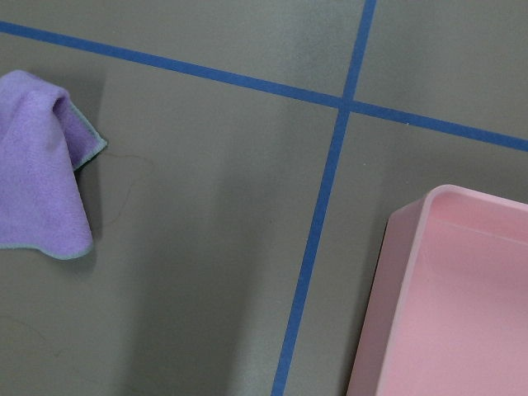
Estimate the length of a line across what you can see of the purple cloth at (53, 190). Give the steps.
Physical span: about 13.5 cm
Opposite edges: (53, 85), (53, 256)
Span in the image = 256 - 85 = 171 px
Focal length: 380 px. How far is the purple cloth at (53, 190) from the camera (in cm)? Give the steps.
Depth = focal length * physical span / span in the image = 380 * 13.5 / 171 = 30.0 cm
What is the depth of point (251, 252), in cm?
33.0
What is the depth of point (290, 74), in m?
0.34
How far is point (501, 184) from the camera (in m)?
0.33
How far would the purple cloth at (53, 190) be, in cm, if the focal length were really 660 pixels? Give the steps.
Depth = focal length * physical span / span in the image = 660 * 13.5 / 171 = 52.1 cm
